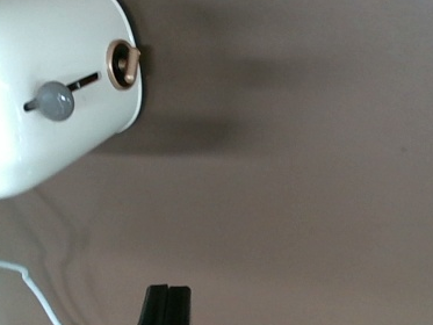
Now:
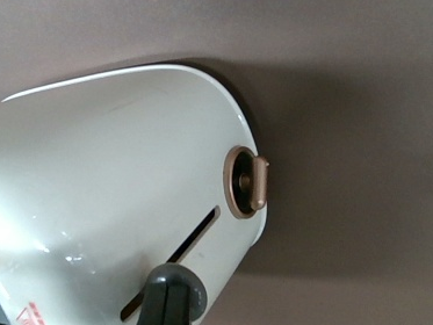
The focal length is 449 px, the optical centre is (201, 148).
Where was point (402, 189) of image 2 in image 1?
[232, 83]
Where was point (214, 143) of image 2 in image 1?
[101, 31]
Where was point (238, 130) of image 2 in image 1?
[122, 29]
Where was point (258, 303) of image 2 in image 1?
[136, 179]
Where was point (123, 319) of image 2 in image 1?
[26, 110]
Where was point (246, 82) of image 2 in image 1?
[133, 0]
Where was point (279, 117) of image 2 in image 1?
[154, 28]
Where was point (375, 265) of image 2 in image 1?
[215, 142]
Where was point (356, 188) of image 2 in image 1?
[204, 82]
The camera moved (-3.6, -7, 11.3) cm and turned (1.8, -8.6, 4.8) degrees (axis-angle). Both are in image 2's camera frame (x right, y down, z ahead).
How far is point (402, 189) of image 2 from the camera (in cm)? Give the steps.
Same point in image 1: (232, 83)
Lens distortion: small
Without the rotation = (232, 83) rotated by (-1.8, 8.6, -4.8) degrees = (295, 91)
Shift in x = 295 − 402 = -107 px
Pixels from centre = 295 − 201 = 94 px
Depth = (focal length × move right − pixels from centre × move ahead) / shift = (449 × (-3.6) − 94 × 11.3) / (-107) = (-1616.4 − 1062.2) / (-107) = -2678.6 / (-107) = 25.0 cm
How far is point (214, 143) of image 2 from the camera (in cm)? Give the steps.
Same point in image 1: (101, 31)
Lens distortion: small
Without the rotation = (101, 31) rotated by (-1.8, 8.6, -4.8) degrees = (162, 54)
Shift in y = 54 − 143 = -89 px
Pixels from centre = 54 − 148 = -94 px
Depth = (focal length × move down − pixels from centre × move ahead) / shift = (449 × (-7) − (-94) × 11.3) / (-89) = (-3143 − (-1062.2)) / (-89) = -2080.8 / (-89) = 23.4 cm
